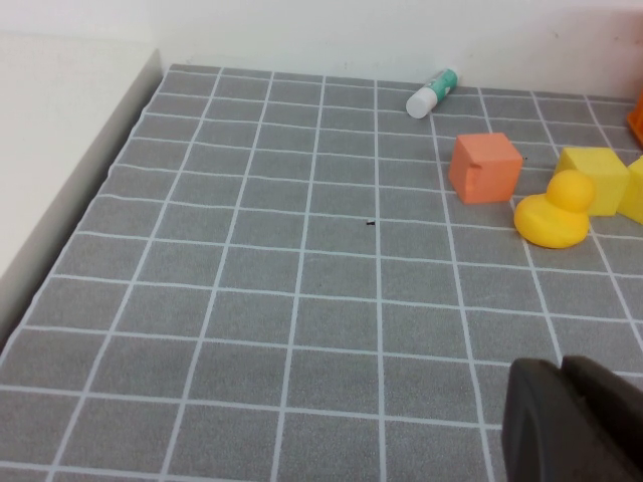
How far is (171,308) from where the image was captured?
1.167 feet

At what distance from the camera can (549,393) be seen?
0.095 meters

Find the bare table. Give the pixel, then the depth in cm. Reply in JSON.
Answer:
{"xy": [301, 302], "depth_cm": 36.3}

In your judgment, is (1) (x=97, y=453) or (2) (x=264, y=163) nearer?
(1) (x=97, y=453)

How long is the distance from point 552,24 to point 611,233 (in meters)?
0.225

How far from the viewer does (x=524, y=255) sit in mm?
403

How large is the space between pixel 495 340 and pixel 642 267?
12.9 cm

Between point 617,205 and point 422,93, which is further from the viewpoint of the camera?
point 422,93

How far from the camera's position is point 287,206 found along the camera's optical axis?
17.15 inches

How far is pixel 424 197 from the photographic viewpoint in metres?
0.450

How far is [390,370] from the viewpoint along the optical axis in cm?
32.7

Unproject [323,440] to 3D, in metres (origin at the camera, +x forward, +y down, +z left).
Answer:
(0.295, 0.093, -0.003)

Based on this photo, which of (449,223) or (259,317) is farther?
(449,223)

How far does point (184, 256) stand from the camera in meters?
0.391

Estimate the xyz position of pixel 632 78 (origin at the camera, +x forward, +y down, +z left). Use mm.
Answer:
(570, -159, -293)

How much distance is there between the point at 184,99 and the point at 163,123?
4.4 cm

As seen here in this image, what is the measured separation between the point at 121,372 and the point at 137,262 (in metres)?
0.086

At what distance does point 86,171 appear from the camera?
1.495ft
